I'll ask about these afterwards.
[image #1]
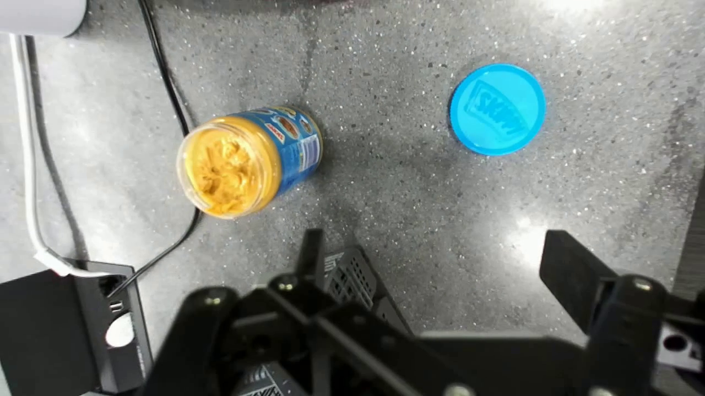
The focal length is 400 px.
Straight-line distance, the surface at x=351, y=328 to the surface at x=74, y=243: 551 mm.
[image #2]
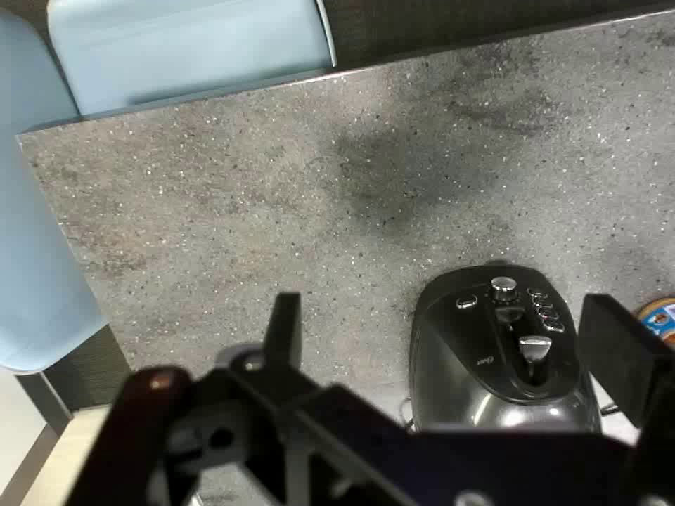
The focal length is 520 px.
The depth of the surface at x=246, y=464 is 115 mm.
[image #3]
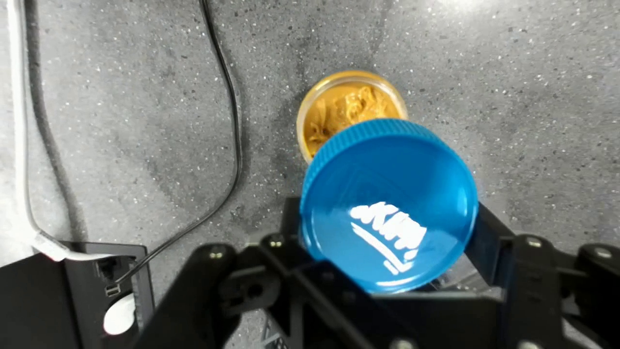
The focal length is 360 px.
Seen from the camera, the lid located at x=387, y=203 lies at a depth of 148 mm.
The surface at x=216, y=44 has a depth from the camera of 322 mm.
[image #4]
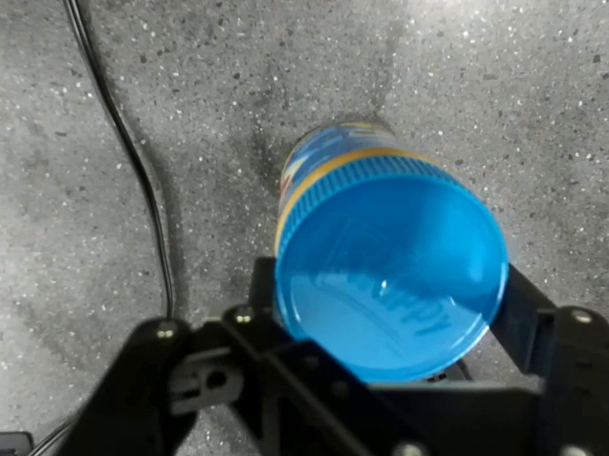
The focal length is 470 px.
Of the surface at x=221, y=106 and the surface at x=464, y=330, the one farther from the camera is the surface at x=221, y=106.
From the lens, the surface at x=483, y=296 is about 150 mm away.
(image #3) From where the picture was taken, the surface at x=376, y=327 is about 74 mm away.
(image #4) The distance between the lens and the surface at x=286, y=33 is 240 mm.
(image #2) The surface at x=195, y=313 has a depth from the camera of 581 mm.
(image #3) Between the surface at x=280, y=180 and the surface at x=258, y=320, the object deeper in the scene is the surface at x=258, y=320.
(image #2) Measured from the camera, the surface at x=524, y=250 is 548 mm away.
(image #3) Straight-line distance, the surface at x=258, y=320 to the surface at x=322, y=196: 316 mm.
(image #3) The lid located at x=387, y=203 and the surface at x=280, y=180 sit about 220 mm from each other.
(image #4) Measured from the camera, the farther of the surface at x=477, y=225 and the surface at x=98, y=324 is the surface at x=98, y=324.
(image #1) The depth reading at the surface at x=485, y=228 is 369 mm.
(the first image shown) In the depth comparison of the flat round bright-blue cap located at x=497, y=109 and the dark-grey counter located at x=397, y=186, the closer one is the flat round bright-blue cap.
